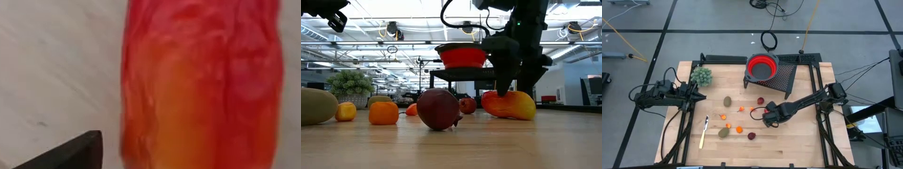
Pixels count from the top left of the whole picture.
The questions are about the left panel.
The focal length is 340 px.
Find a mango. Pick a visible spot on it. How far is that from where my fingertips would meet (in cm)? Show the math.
Where the fingertips would meet: at (220, 143), depth ≈ 10.9 cm
Mango: at (201, 78), depth ≈ 9.4 cm
Ahead = object depth - fingertip depth = 9.4 - 10.9 = -1.5 cm
Right of the fingertips ≈ -0.6 cm
Down from the fingertips ≈ -2.0 cm
Distance = sqrt(ahead^2 + right^2 + down^2) = sqrt((-1.5)^2 + (-0.6)^2 + (-2.0)^2) = 2.6 cm
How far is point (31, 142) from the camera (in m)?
0.15
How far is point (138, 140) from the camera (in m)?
0.10
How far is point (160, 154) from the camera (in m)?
0.10
